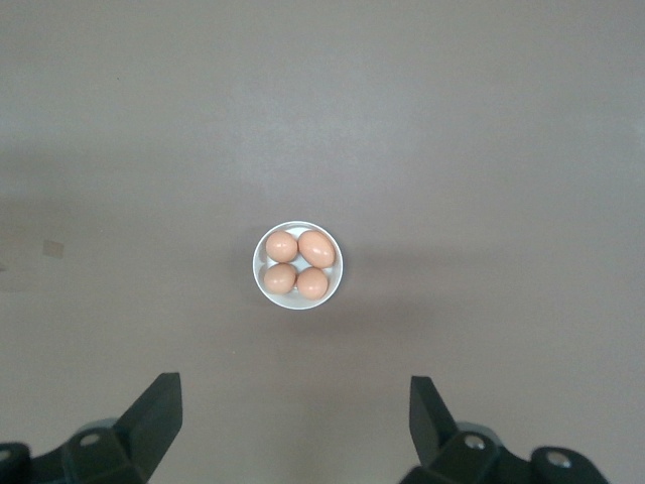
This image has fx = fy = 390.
[request] If a camera's view just spans the bowl at (292, 299), would the egg at (314, 246) at that same distance fit inside it too?
(A) yes
(B) no
[reply] A
[request] If you need the shorter item, which of the bowl at (292, 299) or the egg at (314, 246) should you not choose?
(A) the egg
(B) the bowl
[reply] B
